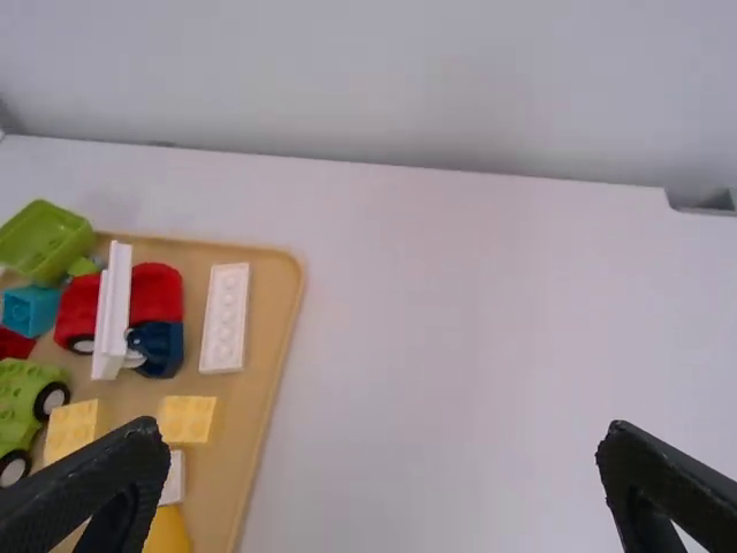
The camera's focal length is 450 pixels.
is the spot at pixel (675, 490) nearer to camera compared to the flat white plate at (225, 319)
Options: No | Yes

Yes

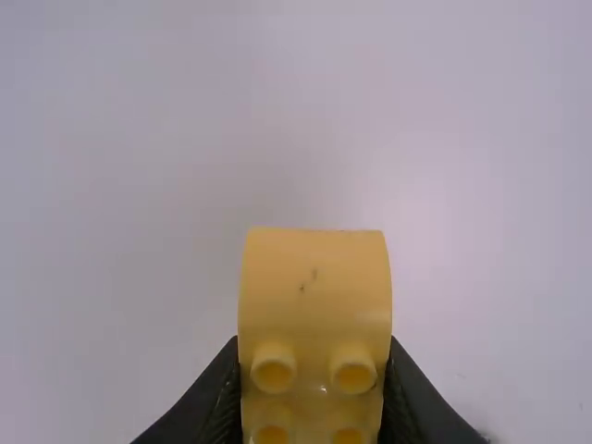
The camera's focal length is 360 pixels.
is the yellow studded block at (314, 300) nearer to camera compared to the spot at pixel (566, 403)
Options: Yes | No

Yes

